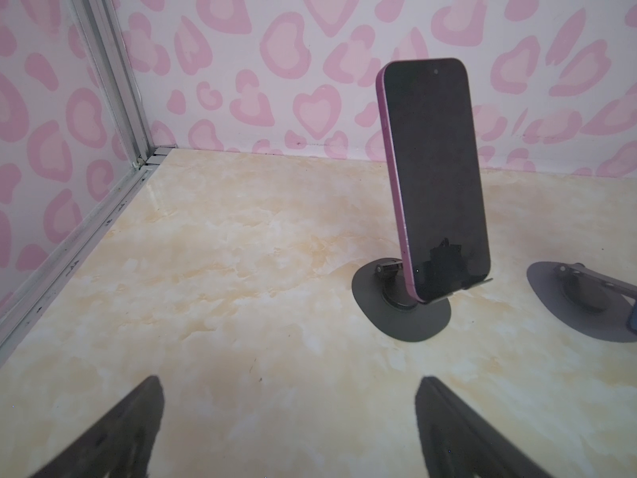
Which side of the phone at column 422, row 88 would you tap to send it toward the middle of the picture, left or right?
=> right
After a quarter turn to the left, which edge would the phone be closer to, the top or bottom?
=> top
